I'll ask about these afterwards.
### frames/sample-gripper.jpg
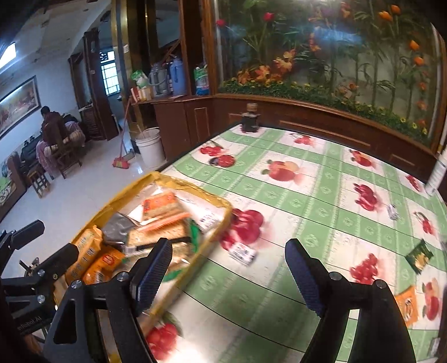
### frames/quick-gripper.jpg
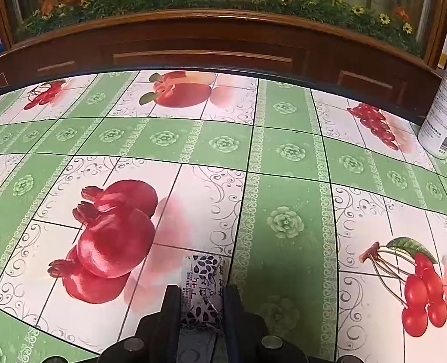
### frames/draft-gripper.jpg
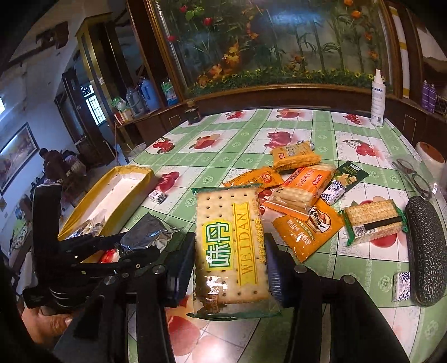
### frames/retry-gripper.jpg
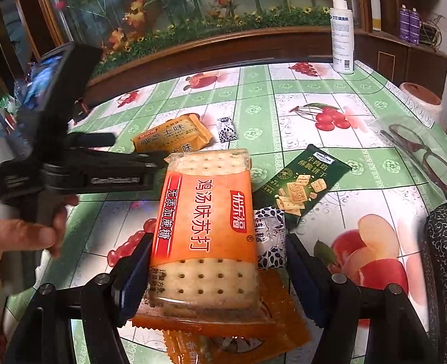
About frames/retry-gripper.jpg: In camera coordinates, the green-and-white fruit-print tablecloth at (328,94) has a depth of 11.0 in.
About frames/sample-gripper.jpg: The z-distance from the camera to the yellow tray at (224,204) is 10.2 in.
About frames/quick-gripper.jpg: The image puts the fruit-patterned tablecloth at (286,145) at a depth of 8.0 in.
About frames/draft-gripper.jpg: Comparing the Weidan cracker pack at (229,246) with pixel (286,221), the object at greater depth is pixel (286,221).
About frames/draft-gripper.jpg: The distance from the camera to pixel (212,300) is 3.4 in.
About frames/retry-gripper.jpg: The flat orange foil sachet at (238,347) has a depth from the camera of 3.9 in.
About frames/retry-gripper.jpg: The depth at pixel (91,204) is 8.8 in.
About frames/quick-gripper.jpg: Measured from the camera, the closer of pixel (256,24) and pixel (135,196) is pixel (135,196).
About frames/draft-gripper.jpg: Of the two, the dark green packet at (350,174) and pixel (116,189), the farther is pixel (116,189).
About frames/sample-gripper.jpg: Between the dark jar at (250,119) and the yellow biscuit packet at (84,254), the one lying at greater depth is the dark jar.
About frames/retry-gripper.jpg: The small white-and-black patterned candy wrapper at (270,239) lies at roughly 4.3 in from the camera.
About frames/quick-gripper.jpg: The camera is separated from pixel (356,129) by 9.2 in.
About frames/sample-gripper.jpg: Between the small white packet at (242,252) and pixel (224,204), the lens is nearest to the small white packet at (242,252).
